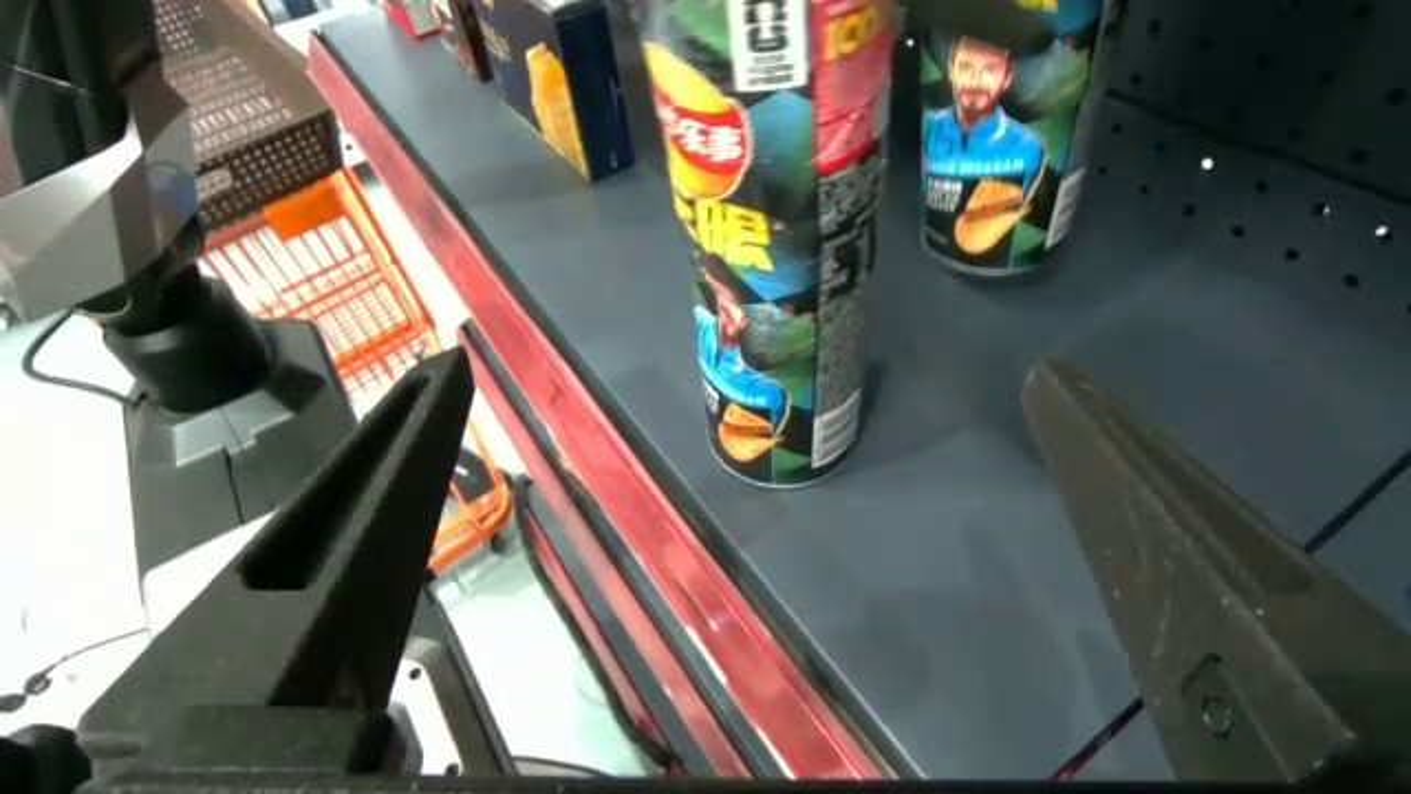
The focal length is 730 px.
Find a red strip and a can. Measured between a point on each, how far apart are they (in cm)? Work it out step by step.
Red strip: at (810, 739), depth: about 25.3 cm
Can: at (1010, 87), depth: about 29.5 cm
Difference in the image plane: about 26.3 cm
Depth difference = 29.5 - 25.3 = 4.2 cm
Straight-line distance = sqrt(difference in the image plane^2 + depth difference^2) = sqrt(26.3^2 + 4.2^2) = 26.6 cm
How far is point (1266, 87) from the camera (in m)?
0.316
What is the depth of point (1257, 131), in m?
0.326
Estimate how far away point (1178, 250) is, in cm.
36.8
